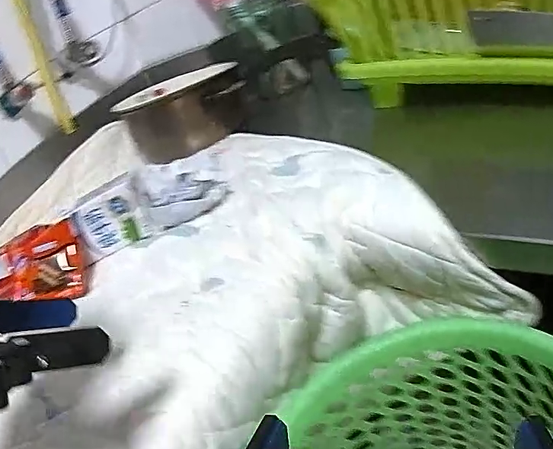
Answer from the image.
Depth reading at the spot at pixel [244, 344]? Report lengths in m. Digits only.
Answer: 0.311
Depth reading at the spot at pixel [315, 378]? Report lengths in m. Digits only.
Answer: 0.337
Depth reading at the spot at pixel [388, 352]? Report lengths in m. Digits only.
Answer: 0.338
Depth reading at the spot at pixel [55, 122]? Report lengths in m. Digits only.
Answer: 0.715
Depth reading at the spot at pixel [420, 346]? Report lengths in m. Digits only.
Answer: 0.335
